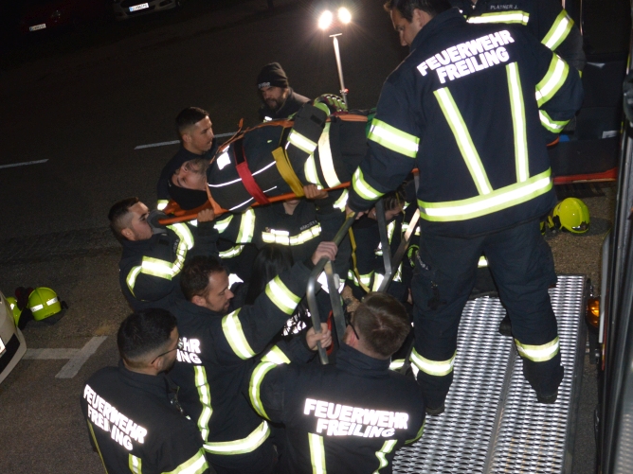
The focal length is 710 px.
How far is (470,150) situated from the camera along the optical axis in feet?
10.1

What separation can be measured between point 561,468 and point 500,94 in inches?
64.3

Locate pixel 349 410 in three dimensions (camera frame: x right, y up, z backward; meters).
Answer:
(0.12, -0.65, -2.64)

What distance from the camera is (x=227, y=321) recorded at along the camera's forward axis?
3.09 m

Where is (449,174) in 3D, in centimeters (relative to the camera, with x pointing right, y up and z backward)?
(58, 27, -314)

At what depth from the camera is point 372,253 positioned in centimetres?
486

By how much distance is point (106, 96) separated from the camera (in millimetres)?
13112

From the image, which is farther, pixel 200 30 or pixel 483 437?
pixel 200 30

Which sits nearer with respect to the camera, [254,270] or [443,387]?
[443,387]

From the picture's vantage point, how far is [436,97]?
9.91 ft

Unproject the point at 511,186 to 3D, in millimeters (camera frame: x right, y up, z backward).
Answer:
(850, 219, -3140)

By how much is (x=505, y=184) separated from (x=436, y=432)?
1264 millimetres

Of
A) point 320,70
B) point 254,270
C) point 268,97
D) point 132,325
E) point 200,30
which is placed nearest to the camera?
point 132,325

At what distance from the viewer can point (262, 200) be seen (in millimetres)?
3752

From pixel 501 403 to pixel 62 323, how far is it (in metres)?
4.11

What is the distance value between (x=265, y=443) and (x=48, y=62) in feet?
55.0

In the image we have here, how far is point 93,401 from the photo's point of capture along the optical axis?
2.88 m

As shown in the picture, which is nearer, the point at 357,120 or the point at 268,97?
the point at 357,120

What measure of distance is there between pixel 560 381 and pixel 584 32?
2.96m

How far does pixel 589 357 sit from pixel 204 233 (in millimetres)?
2401

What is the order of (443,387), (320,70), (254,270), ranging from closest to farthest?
(443,387)
(254,270)
(320,70)

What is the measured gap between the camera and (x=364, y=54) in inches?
442

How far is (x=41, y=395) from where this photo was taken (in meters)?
5.29
